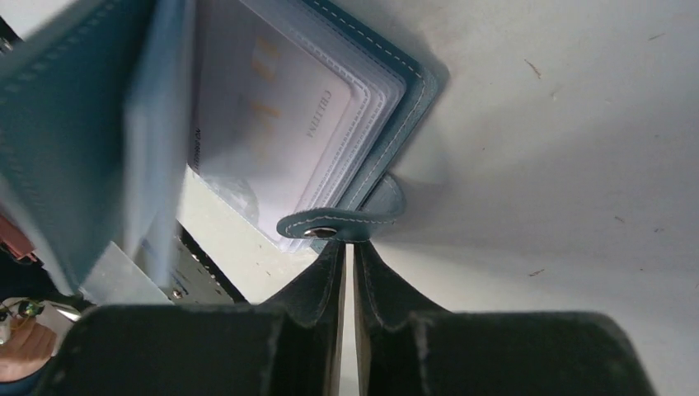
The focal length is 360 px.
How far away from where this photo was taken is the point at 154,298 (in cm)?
38.1

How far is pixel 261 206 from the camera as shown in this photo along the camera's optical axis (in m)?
0.139

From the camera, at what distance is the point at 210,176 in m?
0.147

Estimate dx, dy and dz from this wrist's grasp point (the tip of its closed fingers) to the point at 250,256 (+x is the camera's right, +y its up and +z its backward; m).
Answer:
(-0.062, -0.019, -0.069)

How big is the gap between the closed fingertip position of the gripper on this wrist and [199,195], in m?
0.104

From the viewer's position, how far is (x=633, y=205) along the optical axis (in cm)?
9.3

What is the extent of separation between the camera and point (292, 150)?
0.376 ft

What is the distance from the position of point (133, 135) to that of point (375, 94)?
0.242ft

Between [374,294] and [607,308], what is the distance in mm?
88

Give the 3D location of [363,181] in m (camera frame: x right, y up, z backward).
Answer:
(0.004, 0.005, -0.118)

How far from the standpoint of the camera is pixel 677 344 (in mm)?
113

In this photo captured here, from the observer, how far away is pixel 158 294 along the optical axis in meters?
0.362

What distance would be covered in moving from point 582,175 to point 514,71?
3.4 centimetres

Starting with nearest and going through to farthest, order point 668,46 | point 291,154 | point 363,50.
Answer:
point 668,46 → point 363,50 → point 291,154

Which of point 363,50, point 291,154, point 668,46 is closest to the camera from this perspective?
point 668,46

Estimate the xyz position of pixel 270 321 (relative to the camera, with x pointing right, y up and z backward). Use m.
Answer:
(-0.008, -0.011, -0.033)

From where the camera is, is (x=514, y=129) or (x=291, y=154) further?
(x=291, y=154)

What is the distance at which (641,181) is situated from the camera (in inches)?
3.49

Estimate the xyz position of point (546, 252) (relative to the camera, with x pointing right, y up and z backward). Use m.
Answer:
(0.063, -0.017, -0.115)

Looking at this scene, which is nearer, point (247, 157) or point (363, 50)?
point (363, 50)

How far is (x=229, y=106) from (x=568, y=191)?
0.350 feet

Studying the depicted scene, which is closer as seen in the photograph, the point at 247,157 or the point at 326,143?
the point at 326,143

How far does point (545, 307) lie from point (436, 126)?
8.0cm

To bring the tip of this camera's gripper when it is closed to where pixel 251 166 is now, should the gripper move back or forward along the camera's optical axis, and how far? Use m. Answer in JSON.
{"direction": "back", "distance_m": 0.021}

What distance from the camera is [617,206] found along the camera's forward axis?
9.5 cm

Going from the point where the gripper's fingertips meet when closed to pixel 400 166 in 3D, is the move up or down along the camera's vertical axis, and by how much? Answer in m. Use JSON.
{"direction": "up", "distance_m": 0.028}
